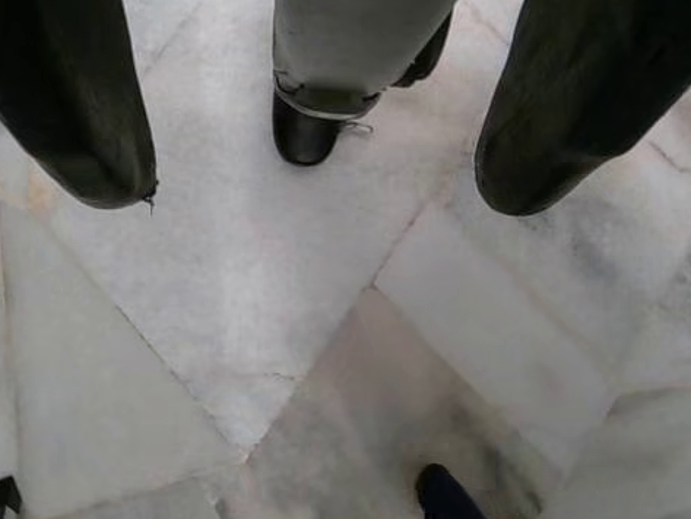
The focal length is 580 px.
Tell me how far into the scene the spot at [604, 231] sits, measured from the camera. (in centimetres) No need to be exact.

65

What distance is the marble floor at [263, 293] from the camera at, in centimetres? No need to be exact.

61

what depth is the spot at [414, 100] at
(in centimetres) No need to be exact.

62

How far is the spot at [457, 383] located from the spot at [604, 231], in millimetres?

232

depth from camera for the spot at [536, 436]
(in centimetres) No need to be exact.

65

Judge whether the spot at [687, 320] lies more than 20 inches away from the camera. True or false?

True

